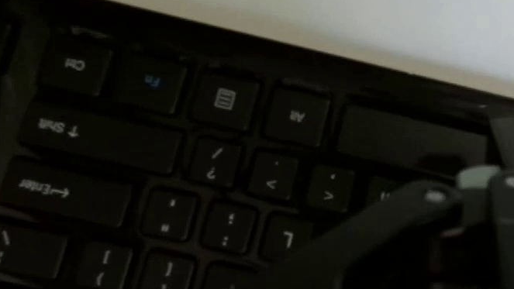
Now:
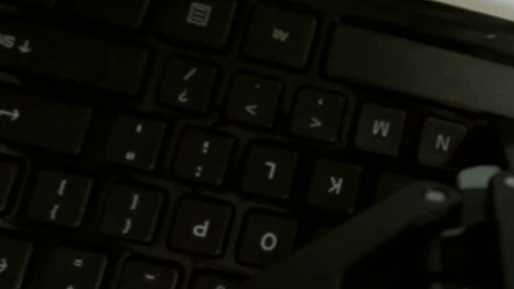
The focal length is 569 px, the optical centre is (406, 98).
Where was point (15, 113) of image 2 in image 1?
[65, 191]
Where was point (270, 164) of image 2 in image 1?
[288, 234]
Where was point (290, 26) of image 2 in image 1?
[305, 108]
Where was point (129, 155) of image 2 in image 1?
[164, 227]
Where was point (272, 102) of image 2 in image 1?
[290, 178]
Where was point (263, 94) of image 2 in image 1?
[282, 171]
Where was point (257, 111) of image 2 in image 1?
[276, 186]
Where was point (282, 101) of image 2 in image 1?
[299, 176]
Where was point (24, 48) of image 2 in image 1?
[72, 133]
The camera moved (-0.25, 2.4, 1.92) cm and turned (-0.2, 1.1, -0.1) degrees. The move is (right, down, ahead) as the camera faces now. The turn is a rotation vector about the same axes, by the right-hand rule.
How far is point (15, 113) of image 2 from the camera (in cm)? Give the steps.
Same point in image 1: (65, 191)
Lens distortion: small
With the camera's turn undone = (65, 191) rotated by (0.2, -1.1, 0.1) degrees = (50, 189)
Disparity in y = 189 − 113 = 76 px
Pixels from centre = 189 − 98 = 91 px
Depth = (focal length × move down − pixels from centre × move ahead) / disparity = (569 × 2.4 − 91 × 1.92) / 76 = (1365.6 − 174.72) / 76 = 1190.88 / 76 = 15.7 cm
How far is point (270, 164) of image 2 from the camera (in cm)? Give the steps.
Same point in image 1: (288, 234)
Lens distortion: small
With the camera's turn undone = (288, 234) rotated by (0.2, -1.1, 0.1) degrees = (276, 232)
Disparity in y = 232 − 164 = 68 px
Pixels from centre = 232 − 98 = 134 px
Depth = (focal length × move down − pixels from centre × move ahead) / disparity = (569 × 2.4 − 134 × 1.92) / 68 = (1365.6 − 257.28) / 68 = 1108.32 / 68 = 16.3 cm
